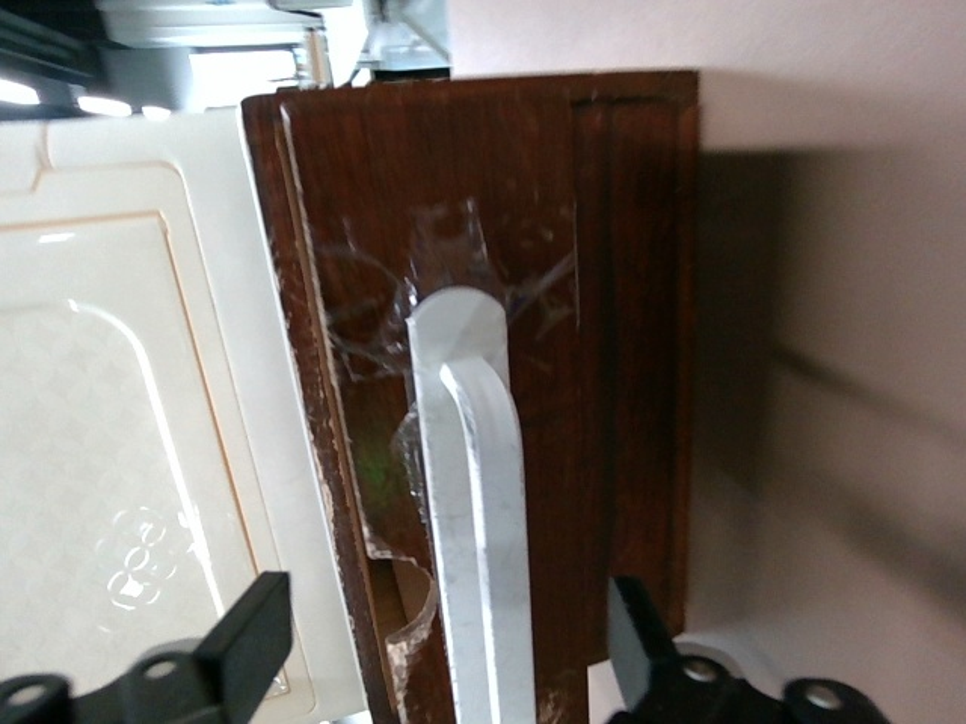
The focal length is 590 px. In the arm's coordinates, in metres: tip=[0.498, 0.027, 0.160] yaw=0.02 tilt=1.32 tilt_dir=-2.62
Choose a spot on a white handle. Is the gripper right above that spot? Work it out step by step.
White handle: at (458, 328)
Where the gripper would land: (501, 542)
Gap right in the image ≈ -0.045 m
Gap up in the image ≈ 0.044 m
Image right, in the arm's axes = (cos(yaw), sin(yaw)) = (cos(0.02), sin(0.02)) = (1.000, 0.020)
Image up, in the arm's axes = (-sin(yaw), cos(yaw)) = (-0.020, 1.000)
Move = gap right × image right + gap up × image up = -0.045 × (1.000, 0.020) + 0.044 × (-0.020, 1.000) = (-0.046, 0.043) m
Target = tip + move = (0.498, 0.027) + (-0.046, 0.043) = (0.452, 0.070) m
Length of the move = √((-0.046)² + 0.043²) = 0.063 m
Lined up (within 0.02 m)? 0.063 ≥ 0.02, so no
